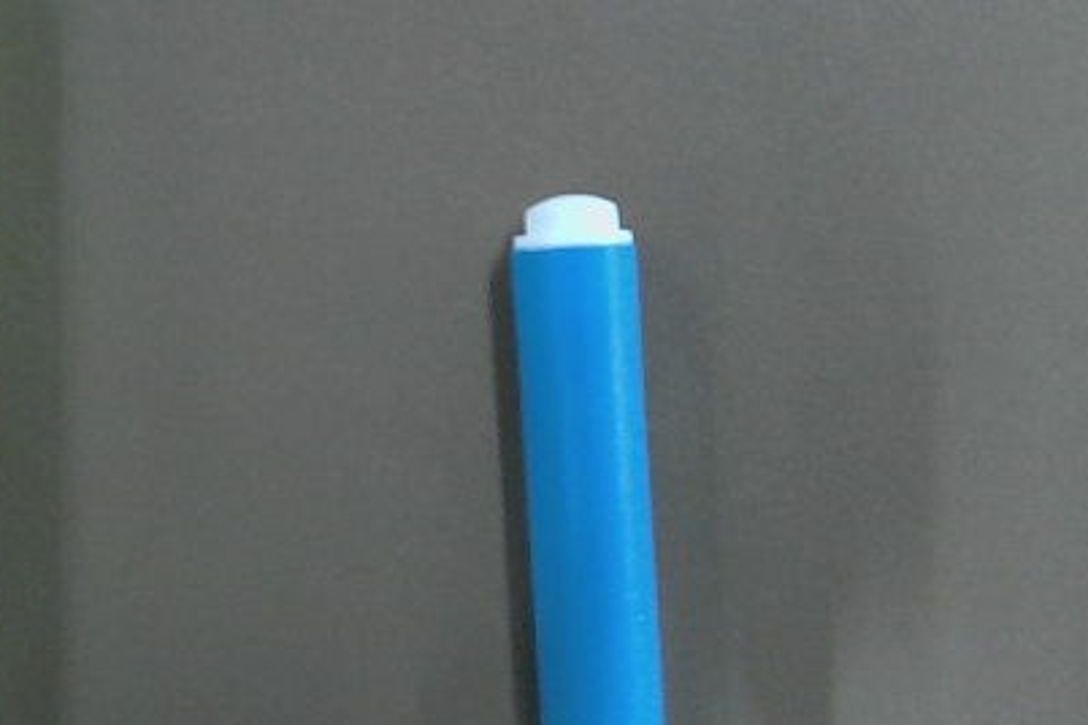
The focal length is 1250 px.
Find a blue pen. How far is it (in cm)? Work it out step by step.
Location: (577, 271)
Edges: (531, 535), (649, 527)
Apparent size = √((649 - 531)² + (535 - 527)²) = 118 px
Real size ≈ 1.5 cm
Distance from the camera = focal length × real size / apparent size = 1250 × 1.5 / 118 = 15.9 cm
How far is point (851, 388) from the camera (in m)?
0.17
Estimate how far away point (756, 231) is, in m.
0.17
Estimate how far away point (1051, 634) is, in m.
0.17
